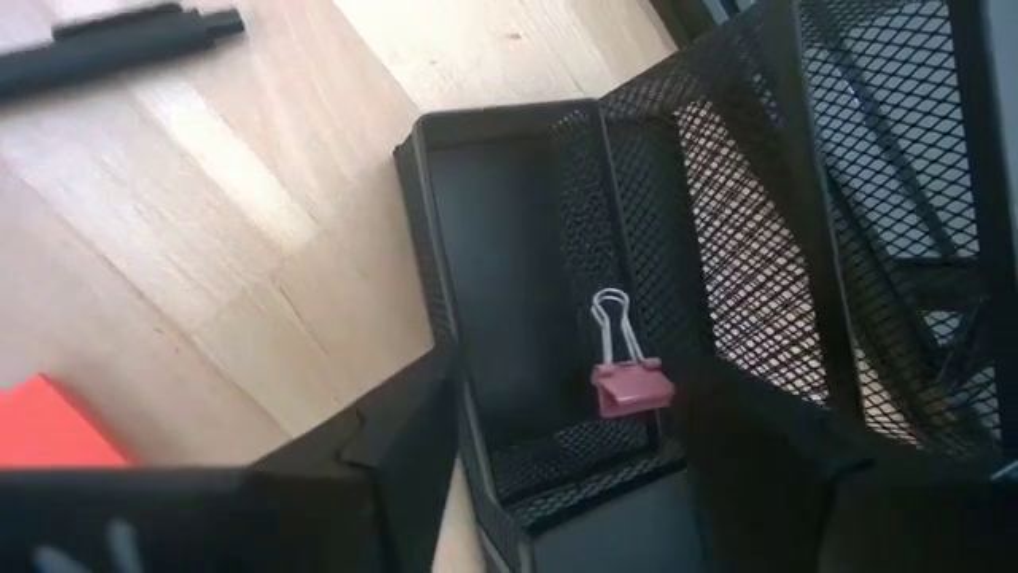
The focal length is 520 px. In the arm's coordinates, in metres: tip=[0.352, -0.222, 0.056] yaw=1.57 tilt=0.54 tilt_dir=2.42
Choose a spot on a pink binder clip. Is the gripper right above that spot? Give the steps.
Pink binder clip: pixel (630, 382)
Where the gripper would land: (557, 372)
Offset right in the image ≈ 0.007 m
Offset up in the image ≈ -0.001 m
Image right, in the arm's axes = (cos(yaw), sin(yaw)) = (cos(1.57), sin(1.57)) = (0.001, 1.000)
Image up, in the arm's axes = (-sin(yaw), cos(yaw)) = (-1.000, 0.001)
Move = offset right × image right + offset up × image up = 0.007 × (0.001, 1.000) + (-0.001) × (-1.000, 0.001) = (0.001, 0.007) m
Goal = tip + move = (0.352, -0.222) + (0.001, 0.007) = (0.353, -0.215) m
Length of the move = √(0.001² + 0.007²) = 0.007 m
Lined up (within 0.02 m)? 0.007 < 0.02, so yes
